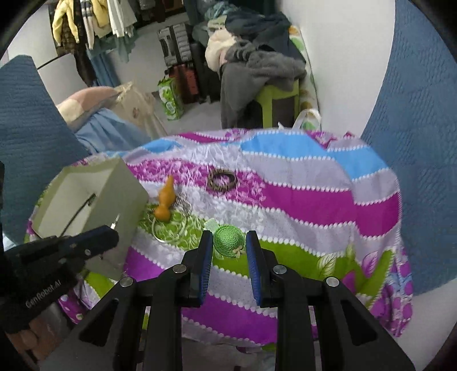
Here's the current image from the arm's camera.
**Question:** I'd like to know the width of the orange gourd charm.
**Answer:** About 0.033 metres.

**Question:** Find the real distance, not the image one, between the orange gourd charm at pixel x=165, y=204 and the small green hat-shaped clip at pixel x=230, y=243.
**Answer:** About 0.198 metres.

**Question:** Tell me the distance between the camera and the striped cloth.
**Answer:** About 0.278 metres.

